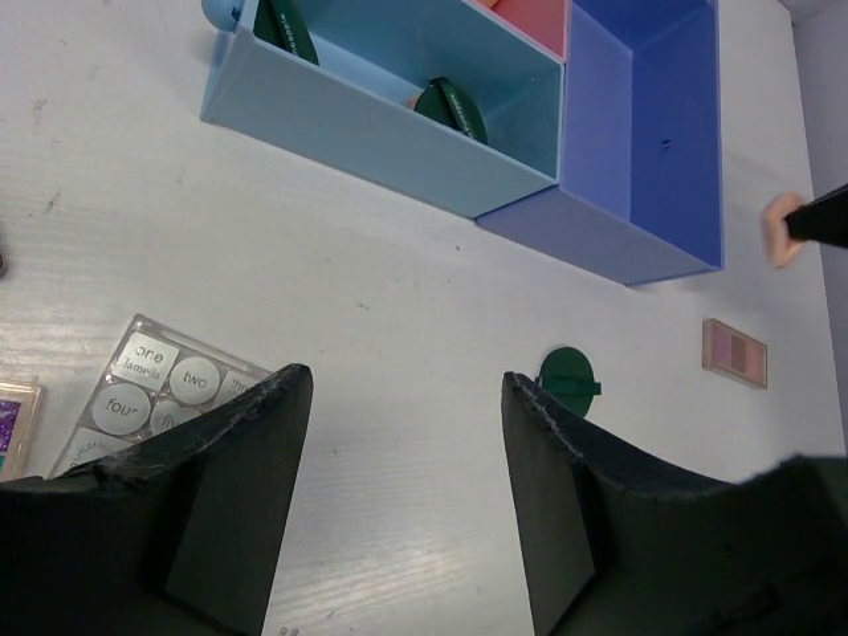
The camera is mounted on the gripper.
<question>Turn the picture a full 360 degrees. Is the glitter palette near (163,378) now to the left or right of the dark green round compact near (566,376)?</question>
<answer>left</answer>
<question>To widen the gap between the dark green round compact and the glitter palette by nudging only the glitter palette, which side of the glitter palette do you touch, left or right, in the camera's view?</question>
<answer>right</answer>
